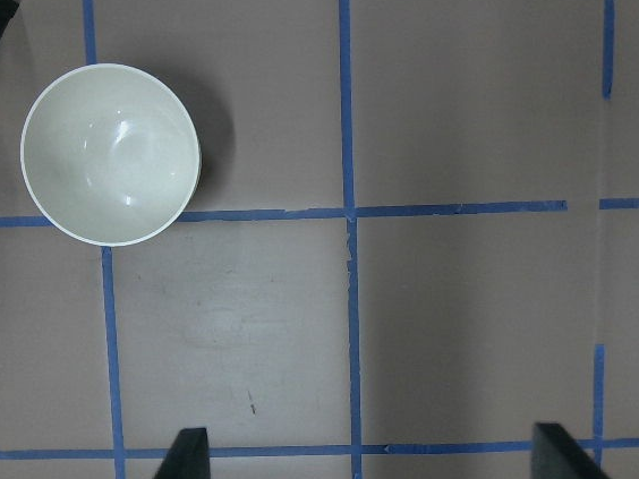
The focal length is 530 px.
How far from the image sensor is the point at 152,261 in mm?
521

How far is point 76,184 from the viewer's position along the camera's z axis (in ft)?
1.631

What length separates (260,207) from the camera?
1.680ft

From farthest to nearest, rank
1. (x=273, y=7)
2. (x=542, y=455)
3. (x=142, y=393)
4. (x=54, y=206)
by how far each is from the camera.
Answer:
1. (x=142, y=393)
2. (x=273, y=7)
3. (x=54, y=206)
4. (x=542, y=455)

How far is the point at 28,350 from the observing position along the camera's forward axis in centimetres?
53.1

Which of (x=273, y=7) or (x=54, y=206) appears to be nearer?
(x=54, y=206)

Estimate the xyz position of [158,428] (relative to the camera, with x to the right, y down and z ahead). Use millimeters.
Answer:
(-164, 193, 534)

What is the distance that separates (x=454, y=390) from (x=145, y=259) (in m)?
0.333

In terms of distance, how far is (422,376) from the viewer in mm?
520

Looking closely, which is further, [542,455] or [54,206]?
[54,206]

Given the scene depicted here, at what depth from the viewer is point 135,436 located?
21.07 inches

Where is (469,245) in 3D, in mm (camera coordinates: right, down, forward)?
(145, 6, 507)

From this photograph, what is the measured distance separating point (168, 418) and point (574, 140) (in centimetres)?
48.3

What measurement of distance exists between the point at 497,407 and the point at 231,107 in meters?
0.394

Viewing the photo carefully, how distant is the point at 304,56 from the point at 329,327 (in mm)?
262

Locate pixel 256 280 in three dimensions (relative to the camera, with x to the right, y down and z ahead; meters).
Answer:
(-0.062, 0.040, 0.517)

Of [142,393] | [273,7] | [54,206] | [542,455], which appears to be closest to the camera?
[542,455]

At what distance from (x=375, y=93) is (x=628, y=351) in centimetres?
35.3

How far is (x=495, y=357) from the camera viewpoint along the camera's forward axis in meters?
0.516

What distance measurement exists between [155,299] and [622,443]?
1.603ft

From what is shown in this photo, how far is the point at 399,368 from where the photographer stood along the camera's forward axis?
52.0 cm

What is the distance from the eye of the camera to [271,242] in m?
0.514

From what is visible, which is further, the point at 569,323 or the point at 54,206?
the point at 569,323
